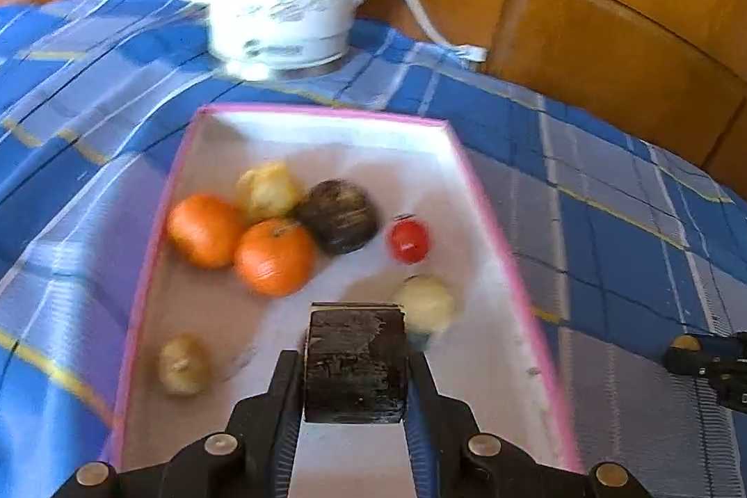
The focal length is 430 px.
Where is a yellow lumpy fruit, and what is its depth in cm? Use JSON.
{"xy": [269, 190], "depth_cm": 23.7}
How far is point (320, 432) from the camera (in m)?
0.179
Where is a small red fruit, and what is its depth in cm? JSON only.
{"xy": [410, 241], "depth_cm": 23.9}
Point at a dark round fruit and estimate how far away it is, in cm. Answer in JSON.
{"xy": [339, 216], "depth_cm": 23.9}
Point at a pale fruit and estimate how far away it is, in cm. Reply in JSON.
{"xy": [425, 303], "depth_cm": 20.4}
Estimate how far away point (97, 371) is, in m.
0.164
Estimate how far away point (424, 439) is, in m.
0.078
